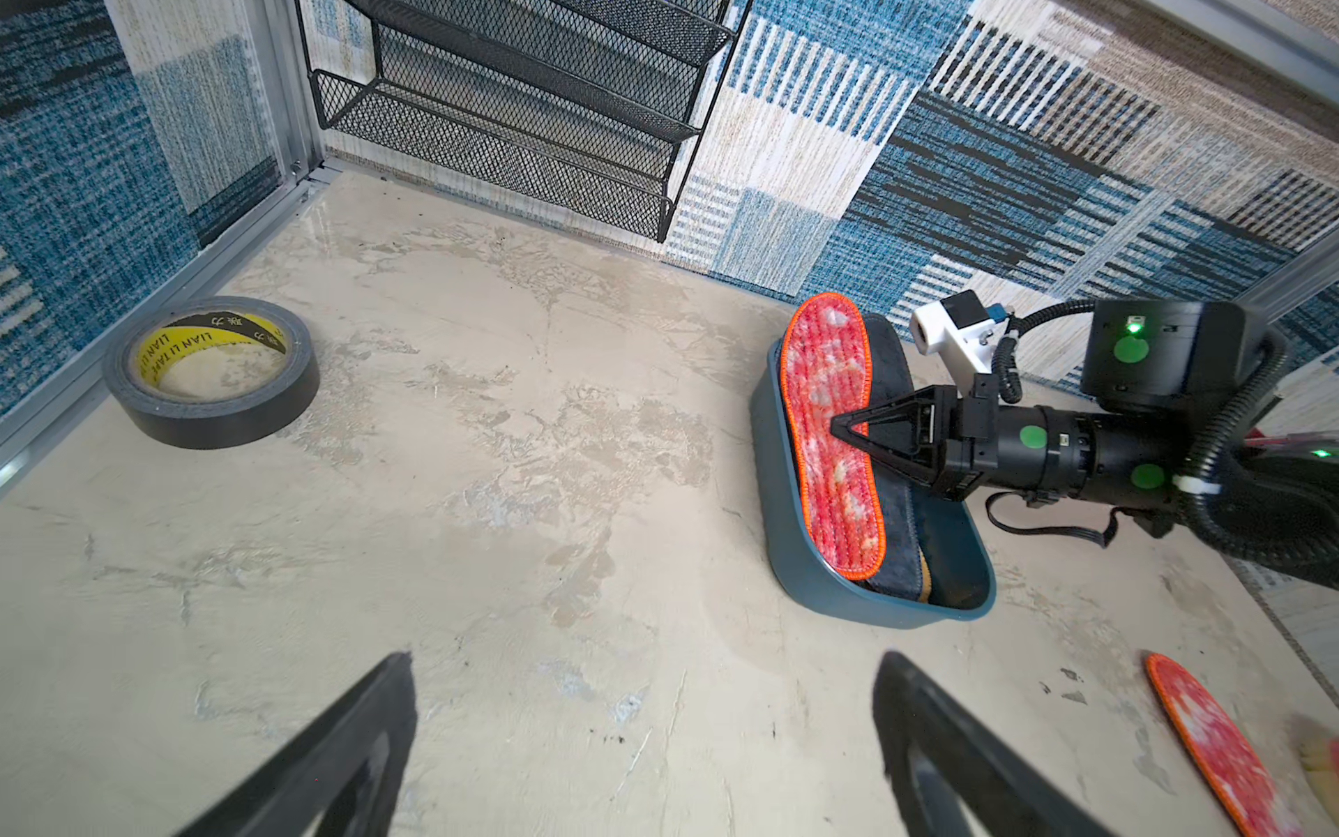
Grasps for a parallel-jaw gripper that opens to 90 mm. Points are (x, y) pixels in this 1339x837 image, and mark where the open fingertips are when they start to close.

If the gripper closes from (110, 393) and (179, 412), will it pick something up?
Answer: No

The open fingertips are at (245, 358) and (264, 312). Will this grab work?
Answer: Yes

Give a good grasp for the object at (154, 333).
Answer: [[101, 415], [186, 391]]

